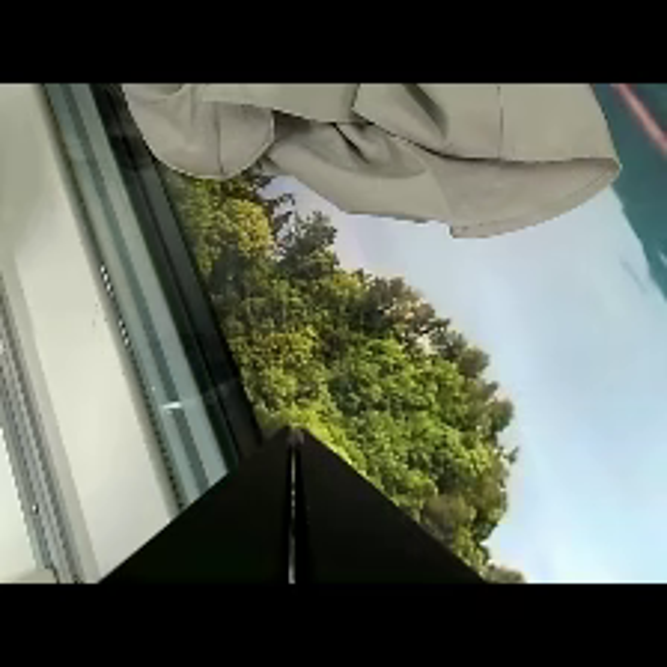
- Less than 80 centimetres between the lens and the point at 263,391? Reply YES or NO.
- YES.
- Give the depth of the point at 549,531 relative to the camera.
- 36.0 centimetres.
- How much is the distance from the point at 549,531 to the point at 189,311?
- 26.8 centimetres.
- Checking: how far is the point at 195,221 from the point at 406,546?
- 42.0 centimetres.
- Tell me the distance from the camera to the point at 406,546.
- 10.1 centimetres.
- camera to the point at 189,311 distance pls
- 47.4 centimetres.
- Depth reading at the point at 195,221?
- 49.0 centimetres.
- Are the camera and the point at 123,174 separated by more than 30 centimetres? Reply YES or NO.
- YES.
